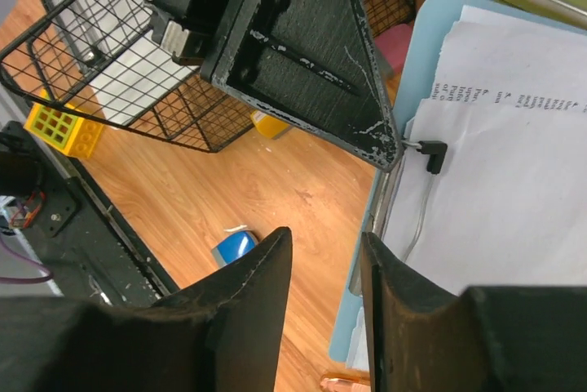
1. Please find the distance between the clipboard at (x=551, y=180) and the gripper's fingertips.
139 millimetres away.
